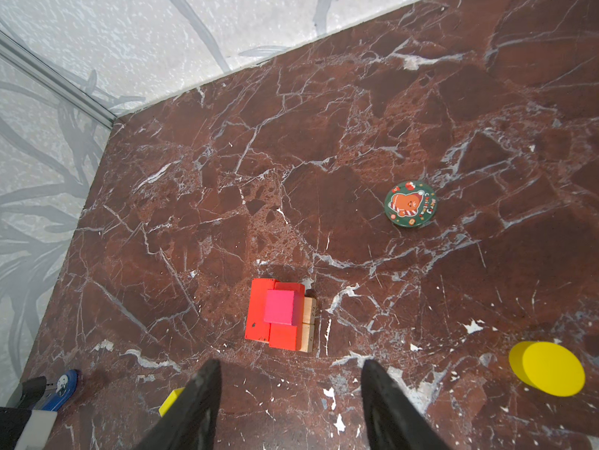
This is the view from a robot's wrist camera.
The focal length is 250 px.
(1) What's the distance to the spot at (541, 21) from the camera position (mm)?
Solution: The spot at (541, 21) sits about 285 millimetres away.
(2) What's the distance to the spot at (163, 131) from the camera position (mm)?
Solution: The spot at (163, 131) sits about 513 millimetres away.
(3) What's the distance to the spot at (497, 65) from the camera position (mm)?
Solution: The spot at (497, 65) sits about 288 millimetres away.
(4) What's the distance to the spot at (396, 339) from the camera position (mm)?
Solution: The spot at (396, 339) sits about 239 millimetres away.
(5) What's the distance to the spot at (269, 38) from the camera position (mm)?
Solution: The spot at (269, 38) sits about 457 millimetres away.
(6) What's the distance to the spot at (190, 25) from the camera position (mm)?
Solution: The spot at (190, 25) sits about 448 millimetres away.
